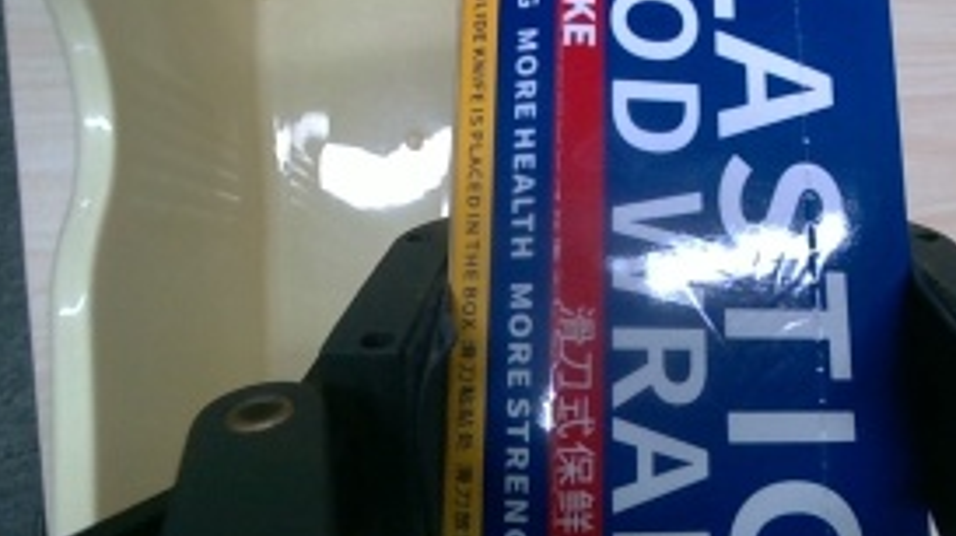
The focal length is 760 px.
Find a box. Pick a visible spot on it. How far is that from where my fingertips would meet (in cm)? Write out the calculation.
Where the fingertips would meet: pixel (653, 275), depth ≈ 11.4 cm
Box: pixel (684, 506), depth ≈ 8.2 cm
Ahead = object depth - fingertip depth = 8.2 - 11.4 = -3.2 cm
Right of the fingertips ≈ 0.1 cm
Down from the fingertips ≈ 2.3 cm
Distance = √(ahead² + right² + down²) = √((-3.2)² + 0.1² + 2.3²) = 3.9 cm
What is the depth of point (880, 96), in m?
0.097
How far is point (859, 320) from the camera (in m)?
0.090
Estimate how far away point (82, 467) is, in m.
0.192
